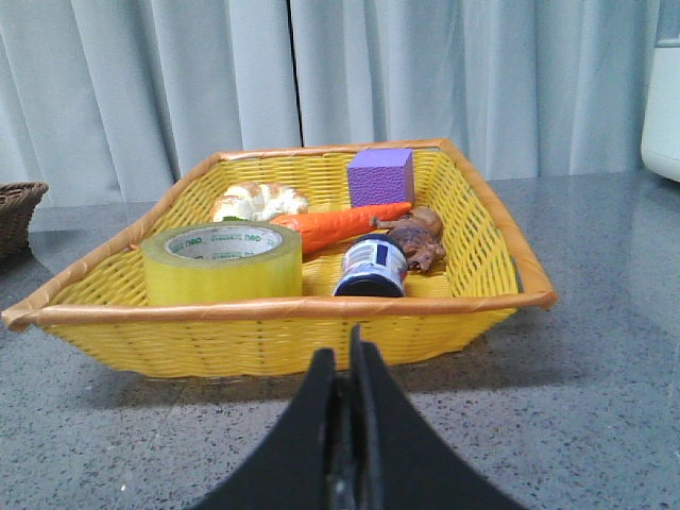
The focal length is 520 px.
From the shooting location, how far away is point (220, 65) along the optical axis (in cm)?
74.4

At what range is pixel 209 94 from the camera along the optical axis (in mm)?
754

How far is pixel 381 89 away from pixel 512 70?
175 mm

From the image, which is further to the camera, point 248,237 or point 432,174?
point 432,174

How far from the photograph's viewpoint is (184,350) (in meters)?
0.301

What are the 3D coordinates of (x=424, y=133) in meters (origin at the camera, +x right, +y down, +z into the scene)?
(0.126, -0.156, 0.750)

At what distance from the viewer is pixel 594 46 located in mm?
680

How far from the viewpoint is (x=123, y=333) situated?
11.38 inches

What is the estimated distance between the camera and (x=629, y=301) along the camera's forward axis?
376mm

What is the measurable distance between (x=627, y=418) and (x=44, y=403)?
32.3 centimetres

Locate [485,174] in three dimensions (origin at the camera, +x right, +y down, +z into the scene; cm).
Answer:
(21.5, -9.8, 75.9)

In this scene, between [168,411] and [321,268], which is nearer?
[168,411]

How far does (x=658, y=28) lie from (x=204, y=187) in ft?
1.971

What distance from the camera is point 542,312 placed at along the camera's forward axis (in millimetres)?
368

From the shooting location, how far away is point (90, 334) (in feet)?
0.959

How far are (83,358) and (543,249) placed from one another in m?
0.392

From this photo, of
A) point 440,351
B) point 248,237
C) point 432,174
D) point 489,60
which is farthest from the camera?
point 489,60
